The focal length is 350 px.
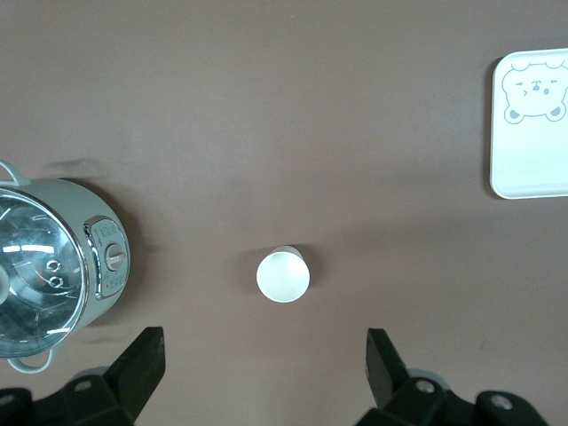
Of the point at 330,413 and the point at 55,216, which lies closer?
the point at 55,216

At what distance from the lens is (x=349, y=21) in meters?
0.52

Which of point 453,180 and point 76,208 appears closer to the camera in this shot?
point 76,208

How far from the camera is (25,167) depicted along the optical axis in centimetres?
57.5

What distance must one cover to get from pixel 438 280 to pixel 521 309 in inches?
5.96

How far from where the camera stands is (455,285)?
22.74 inches

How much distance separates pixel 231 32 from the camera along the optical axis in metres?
0.53

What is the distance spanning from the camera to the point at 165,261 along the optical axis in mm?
591

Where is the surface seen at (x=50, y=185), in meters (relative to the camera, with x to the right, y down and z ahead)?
(-0.352, -0.047, 0.507)

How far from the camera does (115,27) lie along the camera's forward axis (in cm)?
53.6

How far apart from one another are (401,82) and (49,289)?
640 mm

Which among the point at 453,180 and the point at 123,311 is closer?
the point at 453,180

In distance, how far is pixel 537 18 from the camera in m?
0.51

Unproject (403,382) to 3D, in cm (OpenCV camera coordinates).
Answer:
(3.8, 5.4, 11.2)

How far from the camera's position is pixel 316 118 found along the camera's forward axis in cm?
54.6

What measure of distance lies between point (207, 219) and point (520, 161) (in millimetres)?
513

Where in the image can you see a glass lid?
[53, 265]

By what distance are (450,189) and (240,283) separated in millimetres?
380
